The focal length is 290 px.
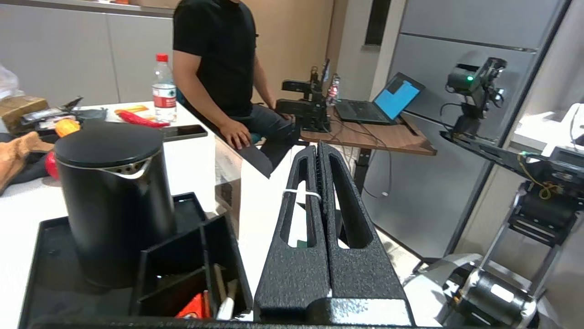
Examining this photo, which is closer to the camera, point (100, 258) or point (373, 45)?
point (100, 258)

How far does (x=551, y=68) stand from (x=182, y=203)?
1.45m

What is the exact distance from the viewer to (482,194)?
4.164 feet

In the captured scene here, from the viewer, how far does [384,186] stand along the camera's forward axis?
1658mm

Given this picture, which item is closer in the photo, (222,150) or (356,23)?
(222,150)

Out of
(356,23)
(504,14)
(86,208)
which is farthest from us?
(356,23)

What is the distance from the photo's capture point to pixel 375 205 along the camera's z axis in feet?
5.70

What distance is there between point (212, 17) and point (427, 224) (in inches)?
53.17

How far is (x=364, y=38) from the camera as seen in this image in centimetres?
300.9

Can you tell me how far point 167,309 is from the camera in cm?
31.4

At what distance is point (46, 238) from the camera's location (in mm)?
448

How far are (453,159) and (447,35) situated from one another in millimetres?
542

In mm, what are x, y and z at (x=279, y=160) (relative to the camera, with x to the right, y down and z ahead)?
(-75, -17, 1546)

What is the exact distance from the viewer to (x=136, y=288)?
319 mm

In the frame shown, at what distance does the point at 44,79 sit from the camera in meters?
1.63

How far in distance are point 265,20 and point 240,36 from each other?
121.3 cm

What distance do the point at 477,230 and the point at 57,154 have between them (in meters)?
1.51

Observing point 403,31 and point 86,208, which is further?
point 403,31

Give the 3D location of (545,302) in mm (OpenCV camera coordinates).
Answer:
(961, 530, 1108)

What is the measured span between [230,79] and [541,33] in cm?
118.0

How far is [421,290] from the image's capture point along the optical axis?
1147 mm

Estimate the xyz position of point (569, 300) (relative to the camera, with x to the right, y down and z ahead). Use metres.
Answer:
(1.023, 0.509, 1.081)

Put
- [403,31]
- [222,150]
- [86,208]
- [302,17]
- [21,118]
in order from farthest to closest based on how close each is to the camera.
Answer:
[302,17], [403,31], [21,118], [222,150], [86,208]
